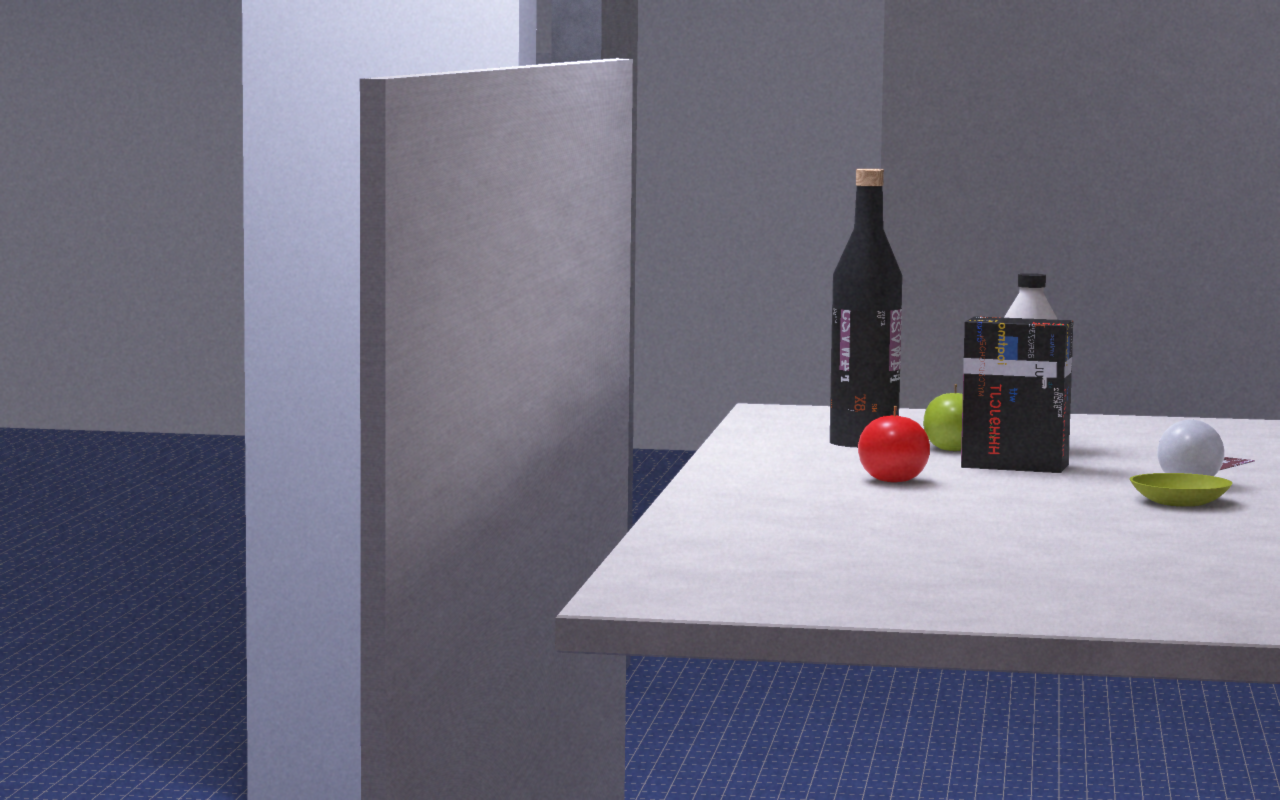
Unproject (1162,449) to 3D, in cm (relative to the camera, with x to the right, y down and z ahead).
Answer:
(52.5, 5.0, 285.3)

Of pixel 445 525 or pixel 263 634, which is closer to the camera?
pixel 445 525

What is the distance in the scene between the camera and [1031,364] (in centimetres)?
293.0

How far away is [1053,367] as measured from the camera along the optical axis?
2.924 meters

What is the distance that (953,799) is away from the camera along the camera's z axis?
4170 millimetres

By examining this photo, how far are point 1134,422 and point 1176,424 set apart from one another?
0.463m

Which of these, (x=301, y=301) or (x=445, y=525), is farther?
(x=301, y=301)

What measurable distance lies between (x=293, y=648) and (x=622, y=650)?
6.262 feet

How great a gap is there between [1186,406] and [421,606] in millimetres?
4616

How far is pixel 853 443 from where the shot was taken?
3.097m

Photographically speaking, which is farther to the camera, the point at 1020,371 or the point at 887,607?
the point at 1020,371

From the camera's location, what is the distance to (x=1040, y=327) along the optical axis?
2923 mm

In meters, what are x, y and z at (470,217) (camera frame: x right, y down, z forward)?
(-0.149, -0.160, 2.495)

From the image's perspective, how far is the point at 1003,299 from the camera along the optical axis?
7412 mm

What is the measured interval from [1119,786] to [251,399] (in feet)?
4.640

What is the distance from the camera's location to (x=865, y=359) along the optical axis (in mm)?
3082

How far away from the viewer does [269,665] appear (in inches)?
159.59

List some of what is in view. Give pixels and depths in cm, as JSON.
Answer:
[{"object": "bowl", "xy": [1180, 488], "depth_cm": 271.6}, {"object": "box", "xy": [1016, 394], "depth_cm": 293.9}]
